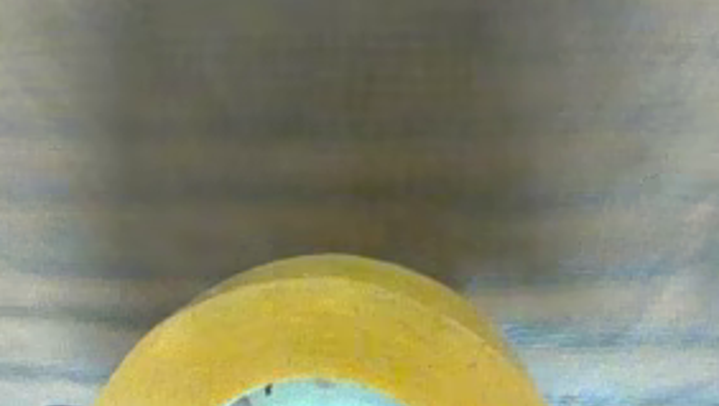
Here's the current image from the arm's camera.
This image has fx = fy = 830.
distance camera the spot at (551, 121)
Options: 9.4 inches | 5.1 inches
5.1 inches
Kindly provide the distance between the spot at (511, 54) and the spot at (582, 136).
0.7 inches.
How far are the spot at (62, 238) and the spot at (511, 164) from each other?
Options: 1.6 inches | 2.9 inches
2.9 inches
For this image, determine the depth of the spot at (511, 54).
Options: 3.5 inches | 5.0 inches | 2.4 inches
5.0 inches
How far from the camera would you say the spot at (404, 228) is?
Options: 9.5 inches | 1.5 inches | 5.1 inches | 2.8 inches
5.1 inches
